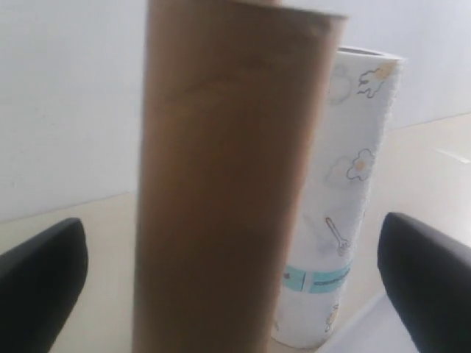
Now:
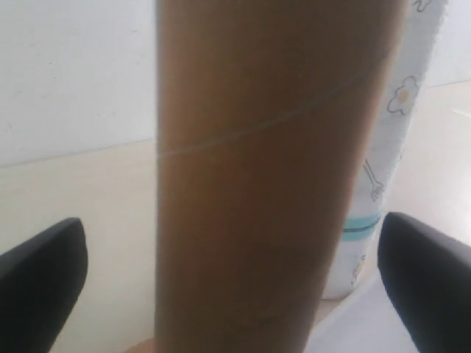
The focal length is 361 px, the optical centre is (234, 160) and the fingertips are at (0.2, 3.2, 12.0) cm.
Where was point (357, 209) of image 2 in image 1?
[325, 264]
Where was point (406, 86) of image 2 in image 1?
[362, 157]
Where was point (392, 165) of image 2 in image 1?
[356, 223]
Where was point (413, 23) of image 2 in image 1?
[364, 107]
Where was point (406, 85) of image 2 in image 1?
[361, 156]
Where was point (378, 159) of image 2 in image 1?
[341, 218]
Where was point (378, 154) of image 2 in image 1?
[340, 214]
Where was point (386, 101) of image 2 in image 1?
[345, 170]
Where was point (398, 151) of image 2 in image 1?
[360, 211]
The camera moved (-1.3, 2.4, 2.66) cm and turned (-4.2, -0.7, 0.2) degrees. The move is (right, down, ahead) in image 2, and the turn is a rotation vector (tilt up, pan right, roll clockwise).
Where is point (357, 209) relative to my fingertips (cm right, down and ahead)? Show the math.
Match in image 1: (325, 264)
Lens distortion: small
Corrected for the turn = (325, 264) rotated by (4.2, 0.7, -0.2) degrees = (328, 236)
Shift in x = 328 - 357 = -29 px
Pixels from centre = 328 - 234 = 94 px
Depth = (focal length * move right - pixels from centre * move ahead) / shift = (361 * (-1.3) - 94 * 2.66) / (-29) = (-469.3 - 250.04) / (-29) = -719.34 / (-29) = 24.8 cm
Right of the camera = (x - centre x) * depth / focal length = (357 - 234) * 24.8 / 361 = 8.4 cm
Down from the camera = (y - centre y) * depth / focal length = (209 - 160) * 24.8 / 361 = 3.4 cm
Offset = (right, down, depth) - fingertips = (8.4, 3.4, 24.8) - (0.2, 3.2, 12.0) = (8.2, 0.2, 12.8) cm
Is that point where the fingertips would close? no
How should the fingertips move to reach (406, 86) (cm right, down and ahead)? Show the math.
Match in image 1: (362, 157)
Lens distortion: small
Corrected for the turn = (362, 157) rotated by (4.2, 0.7, -0.2) degrees = (367, 130)
Shift in y = 130 - 86 = 44 px
Pixels from centre = 130 - 160 = -30 px
Depth = (focal length * move down - pixels from centre * move ahead) / shift = (361 * 2.4 - (-30) * 2.66) / 44 = (866.4 - (-79.8)) / 44 = 946.2 / 44 = 21.5 cm
Right of the camera ≈ 10.1 cm
Down from the camera ≈ -4.3 cm
Offset = (right, down, depth) - fingertips = (10.1, -4.3, 21.5) - (0.2, 3.2, 12.0) = (9.9, -7.5, 9.5) cm
Is that point where the fingertips would close? no
